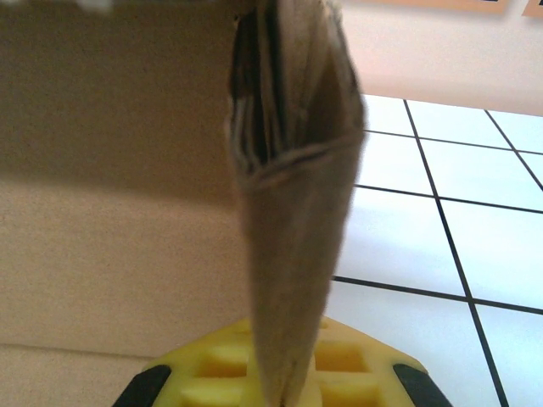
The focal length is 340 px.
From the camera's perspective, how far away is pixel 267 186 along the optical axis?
2.17 inches

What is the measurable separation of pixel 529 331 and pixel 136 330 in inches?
8.28

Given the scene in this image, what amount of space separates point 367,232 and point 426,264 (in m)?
0.04

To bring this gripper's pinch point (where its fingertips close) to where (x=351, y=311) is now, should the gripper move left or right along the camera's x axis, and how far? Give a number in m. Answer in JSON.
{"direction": "right", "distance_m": 0.044}

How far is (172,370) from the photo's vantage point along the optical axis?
63 millimetres

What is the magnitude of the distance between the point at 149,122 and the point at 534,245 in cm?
27.9

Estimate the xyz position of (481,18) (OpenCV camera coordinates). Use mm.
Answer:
(235, -211, 371)

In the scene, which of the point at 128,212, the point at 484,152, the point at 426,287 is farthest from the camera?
the point at 484,152

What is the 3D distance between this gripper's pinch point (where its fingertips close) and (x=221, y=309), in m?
0.03

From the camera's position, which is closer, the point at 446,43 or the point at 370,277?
the point at 370,277

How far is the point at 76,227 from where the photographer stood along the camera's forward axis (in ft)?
0.32

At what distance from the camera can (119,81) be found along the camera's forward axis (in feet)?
0.23

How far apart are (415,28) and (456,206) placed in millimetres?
239

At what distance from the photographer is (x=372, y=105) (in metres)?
0.40

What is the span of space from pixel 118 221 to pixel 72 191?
14mm

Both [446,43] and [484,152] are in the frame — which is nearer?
[484,152]

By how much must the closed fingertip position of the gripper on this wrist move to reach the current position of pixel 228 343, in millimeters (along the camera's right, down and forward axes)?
(-11, -5, -21)

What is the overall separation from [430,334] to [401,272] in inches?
1.67

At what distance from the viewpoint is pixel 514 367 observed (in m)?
0.17

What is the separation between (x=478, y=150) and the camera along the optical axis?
33.9 cm

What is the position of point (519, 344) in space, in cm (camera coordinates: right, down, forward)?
(13.7, 7.6, 18.3)

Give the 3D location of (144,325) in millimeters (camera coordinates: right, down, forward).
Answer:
(-50, 46, 130)

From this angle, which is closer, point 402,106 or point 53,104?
point 53,104

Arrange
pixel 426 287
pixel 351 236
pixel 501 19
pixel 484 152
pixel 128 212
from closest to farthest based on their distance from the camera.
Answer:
1. pixel 128 212
2. pixel 426 287
3. pixel 351 236
4. pixel 484 152
5. pixel 501 19

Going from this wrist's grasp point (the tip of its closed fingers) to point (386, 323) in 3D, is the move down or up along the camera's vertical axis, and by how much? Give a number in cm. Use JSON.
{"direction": "down", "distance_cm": 3.1}

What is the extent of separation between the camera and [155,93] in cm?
7.2

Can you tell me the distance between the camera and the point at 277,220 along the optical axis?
0.185 ft
